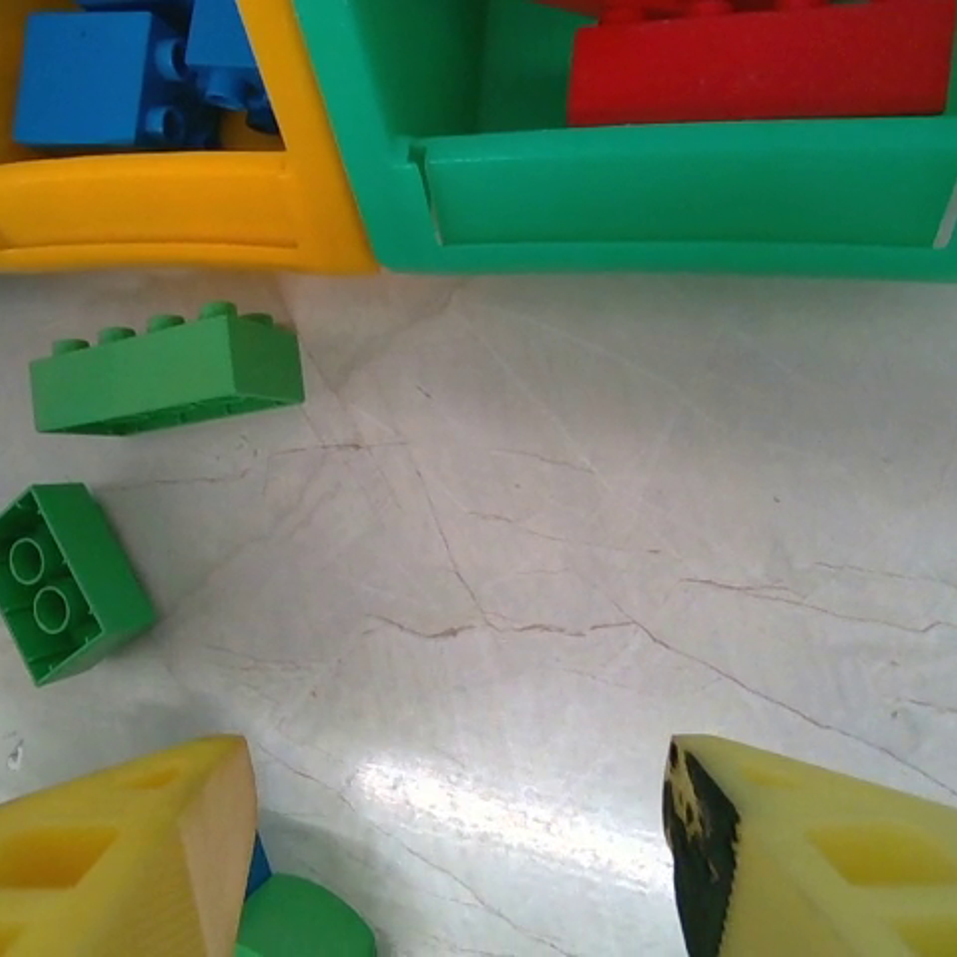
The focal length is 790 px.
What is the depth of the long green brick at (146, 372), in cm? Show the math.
Physical size ≈ 7.0 cm
Endpoints: (33, 393), (298, 346)
Size in the image = √((298 - 33)² + (393 - 346)²) = 269 px
Depth = focal length · physical size / size in the image = 790 · 7.0 / 269 = 20.6 cm
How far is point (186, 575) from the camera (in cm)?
22.7
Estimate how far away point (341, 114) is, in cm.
14.1
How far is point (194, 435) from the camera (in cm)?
22.5
